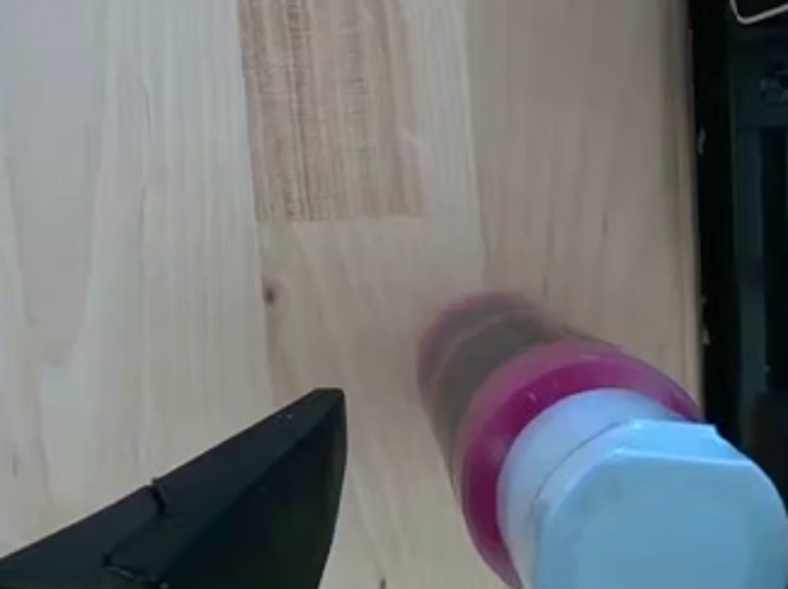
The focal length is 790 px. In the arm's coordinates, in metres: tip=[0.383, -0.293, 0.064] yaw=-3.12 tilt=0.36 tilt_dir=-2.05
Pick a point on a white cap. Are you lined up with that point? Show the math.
White cap: pixel (641, 510)
Where the gripper would land: (545, 426)
Offset right in the image ≈ 0.001 m
Offset up in the image ≈ -0.002 m
Image right, in the arm's axes = (cos(yaw), sin(yaw)) = (cos(-3.12), sin(-3.12)) = (-1.000, -0.022)
Image up, in the arm's axes = (-sin(yaw), cos(yaw)) = (0.022, -1.000)
Move = offset right · image right + offset up · image up = 0.001 · (-1.000, -0.022) + (-0.002) · (0.022, -1.000) = (-0.001, 0.002) m
Target = tip + move = (0.383, -0.293) + (-0.001, 0.002) = (0.382, -0.291) m
Length of the move = √((-0.001)² + 0.002²) = 0.002 m
Lined up (within 0.02 m)? 0.002 < 0.02, so yes
